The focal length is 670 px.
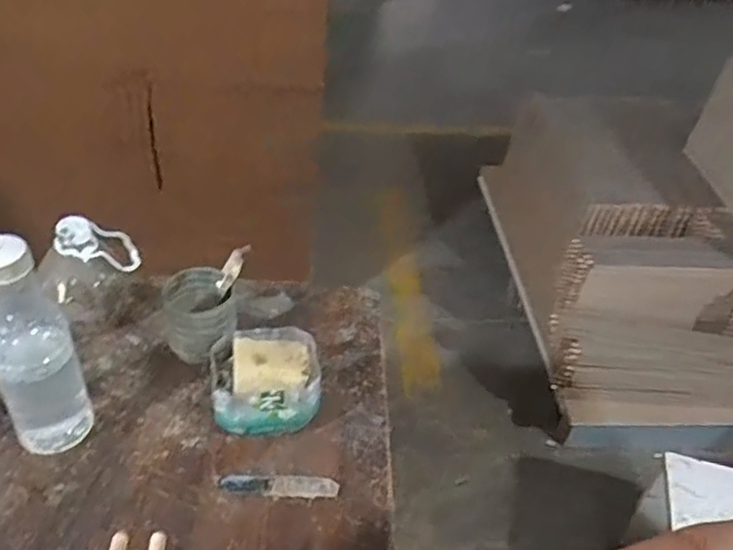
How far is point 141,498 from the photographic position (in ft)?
1.829

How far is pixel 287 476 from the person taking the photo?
582 millimetres

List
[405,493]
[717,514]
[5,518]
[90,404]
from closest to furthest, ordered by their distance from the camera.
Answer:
1. [5,518]
2. [90,404]
3. [717,514]
4. [405,493]

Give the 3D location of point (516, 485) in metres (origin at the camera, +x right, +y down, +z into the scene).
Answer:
(0.325, 0.457, 1.444)

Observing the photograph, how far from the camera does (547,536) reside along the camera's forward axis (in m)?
1.380

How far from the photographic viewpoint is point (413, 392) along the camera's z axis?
1671mm

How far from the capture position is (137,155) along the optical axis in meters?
1.599

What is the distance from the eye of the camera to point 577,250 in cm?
143.2

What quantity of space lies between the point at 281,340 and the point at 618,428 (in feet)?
3.580

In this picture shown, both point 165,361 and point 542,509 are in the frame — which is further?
point 542,509

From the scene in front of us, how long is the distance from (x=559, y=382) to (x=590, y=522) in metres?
0.306

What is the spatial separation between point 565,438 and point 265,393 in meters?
1.083

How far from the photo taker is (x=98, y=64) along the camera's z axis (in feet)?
4.677

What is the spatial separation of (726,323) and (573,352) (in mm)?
317

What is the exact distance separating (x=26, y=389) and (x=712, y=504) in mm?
1084

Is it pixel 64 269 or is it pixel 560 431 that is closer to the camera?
pixel 64 269

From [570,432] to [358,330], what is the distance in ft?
2.965

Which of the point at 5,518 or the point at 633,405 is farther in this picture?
the point at 633,405

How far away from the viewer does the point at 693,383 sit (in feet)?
4.737

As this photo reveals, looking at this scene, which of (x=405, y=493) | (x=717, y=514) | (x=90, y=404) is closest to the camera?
(x=90, y=404)

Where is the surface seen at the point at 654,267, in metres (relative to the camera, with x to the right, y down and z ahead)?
(0.616, -0.015, 1.423)

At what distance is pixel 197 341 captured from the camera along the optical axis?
25.99 inches

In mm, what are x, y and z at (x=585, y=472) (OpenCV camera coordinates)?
(497, 447, 1509)
